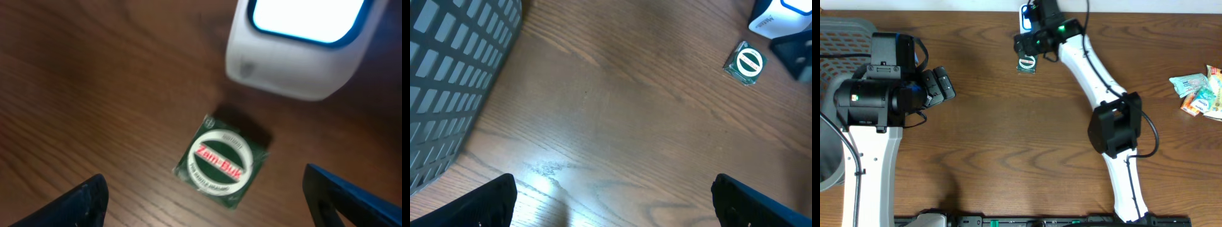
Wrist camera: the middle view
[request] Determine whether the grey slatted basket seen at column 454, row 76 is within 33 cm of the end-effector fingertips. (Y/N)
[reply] Y
